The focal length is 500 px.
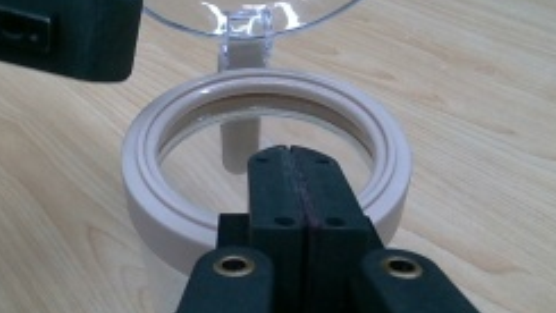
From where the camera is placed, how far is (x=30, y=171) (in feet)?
0.848

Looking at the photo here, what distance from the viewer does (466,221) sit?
245 millimetres

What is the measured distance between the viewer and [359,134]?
0.485 feet

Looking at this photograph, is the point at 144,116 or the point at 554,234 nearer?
the point at 144,116

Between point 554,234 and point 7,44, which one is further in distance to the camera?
point 554,234

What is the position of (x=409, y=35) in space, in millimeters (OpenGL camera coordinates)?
(102, 95, -396)

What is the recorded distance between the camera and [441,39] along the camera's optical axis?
1.283 feet

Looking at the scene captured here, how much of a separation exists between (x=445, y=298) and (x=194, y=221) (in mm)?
58

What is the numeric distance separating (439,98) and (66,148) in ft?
0.763

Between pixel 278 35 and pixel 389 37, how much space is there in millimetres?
246

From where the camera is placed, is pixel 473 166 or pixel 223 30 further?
pixel 473 166

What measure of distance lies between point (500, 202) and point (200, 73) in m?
0.203

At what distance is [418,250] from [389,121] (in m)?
0.103

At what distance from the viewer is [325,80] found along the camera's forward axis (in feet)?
0.527

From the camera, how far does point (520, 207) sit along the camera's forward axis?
0.254m

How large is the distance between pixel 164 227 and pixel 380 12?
360mm

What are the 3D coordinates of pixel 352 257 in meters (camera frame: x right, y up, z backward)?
(0.012, -0.016, -0.079)

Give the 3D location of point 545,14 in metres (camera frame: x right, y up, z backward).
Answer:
(0.224, 0.119, -0.432)

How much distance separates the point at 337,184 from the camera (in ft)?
0.313

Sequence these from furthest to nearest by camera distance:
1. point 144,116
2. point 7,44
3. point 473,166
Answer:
1. point 473,166
2. point 144,116
3. point 7,44

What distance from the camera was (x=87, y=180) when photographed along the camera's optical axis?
255 mm

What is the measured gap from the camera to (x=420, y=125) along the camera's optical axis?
0.995 feet

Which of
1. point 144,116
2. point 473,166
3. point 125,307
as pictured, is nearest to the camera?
point 144,116
